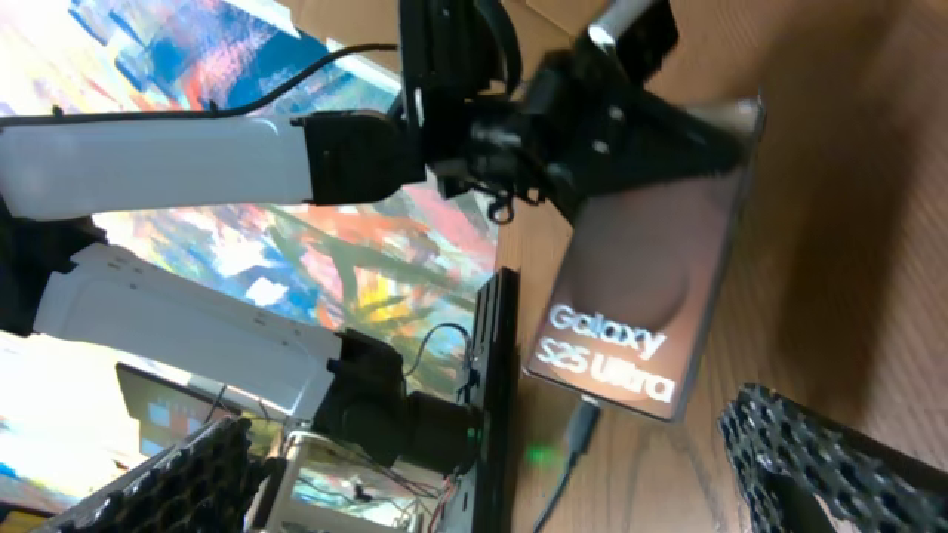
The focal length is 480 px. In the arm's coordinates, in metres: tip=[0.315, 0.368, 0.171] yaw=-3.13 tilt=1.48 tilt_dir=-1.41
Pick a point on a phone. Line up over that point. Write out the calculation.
Phone: pixel (630, 308)
Going straight down, the gripper lands: below the picture
Offset right in the picture ≈ -0.011 m
Offset up in the picture ≈ 0.116 m
Picture right, in the arm's axes = (cos(yaw), sin(yaw)) = (cos(-3.13), sin(-3.13)) = (-1.000, -0.012)
Picture up, in the arm's axes = (-sin(yaw), cos(yaw)) = (0.012, -1.000)
Move = offset right × picture right + offset up × picture up = -0.011 × (-1.000, -0.012) + 0.116 × (0.012, -1.000) = (0.012, -0.116) m
Goal = tip + move = (0.315, 0.368) + (0.012, -0.116) = (0.327, 0.252) m
Distance to move = √(0.012² + (-0.116)²) = 0.117 m
Already lined up (within 0.02 m)? 0.117 ≥ 0.02, so no
